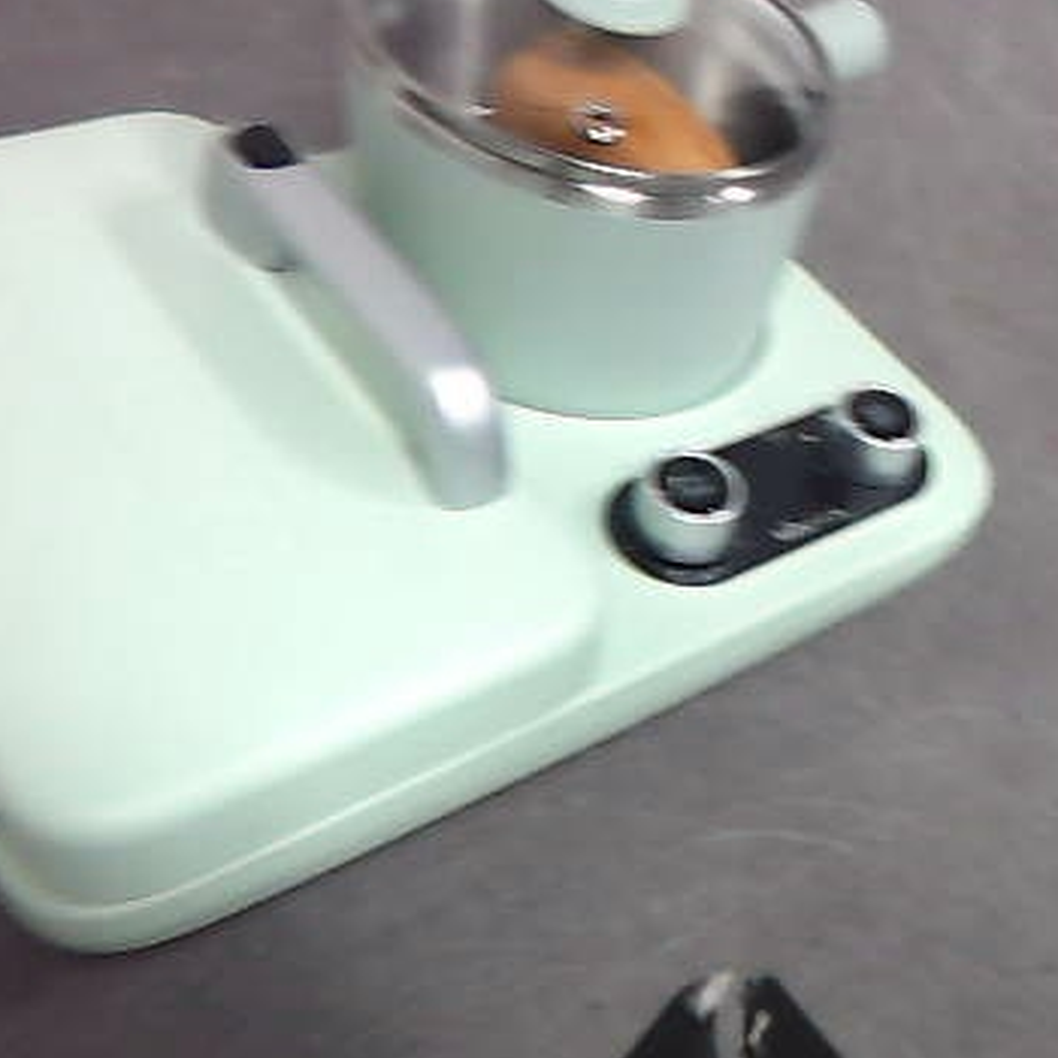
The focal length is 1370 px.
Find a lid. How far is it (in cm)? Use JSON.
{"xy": [657, 89], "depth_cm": 43.7}
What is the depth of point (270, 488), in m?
0.371
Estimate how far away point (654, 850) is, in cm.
43.6
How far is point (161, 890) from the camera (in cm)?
33.4
